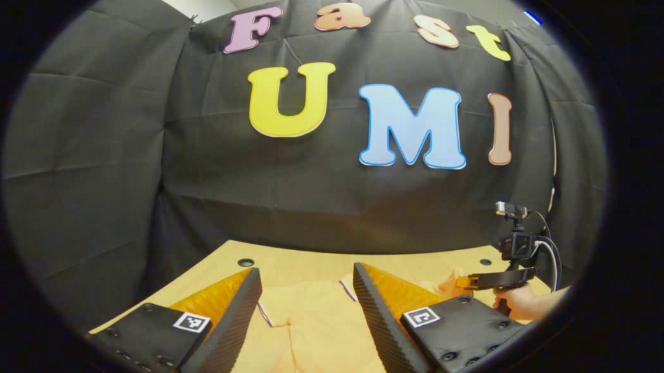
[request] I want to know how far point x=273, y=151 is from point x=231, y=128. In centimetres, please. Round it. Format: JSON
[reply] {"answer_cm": 22}
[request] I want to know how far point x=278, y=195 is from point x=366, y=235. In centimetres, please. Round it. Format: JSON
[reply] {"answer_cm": 36}
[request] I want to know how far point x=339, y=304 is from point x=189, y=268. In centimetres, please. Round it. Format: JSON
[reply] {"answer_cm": 86}
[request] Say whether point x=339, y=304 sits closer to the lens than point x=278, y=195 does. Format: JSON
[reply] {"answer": true}
